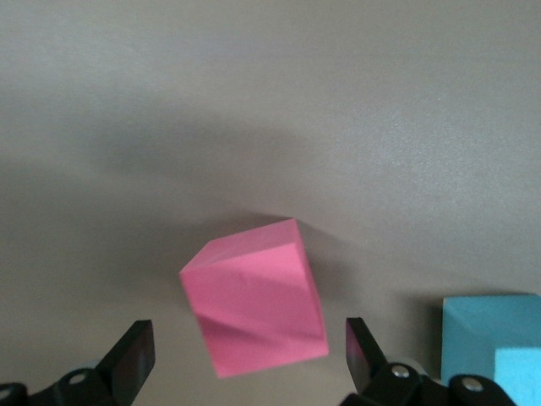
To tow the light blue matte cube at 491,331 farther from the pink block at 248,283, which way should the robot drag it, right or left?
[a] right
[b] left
a
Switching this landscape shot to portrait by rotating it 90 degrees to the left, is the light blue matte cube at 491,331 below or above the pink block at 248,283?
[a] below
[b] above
b
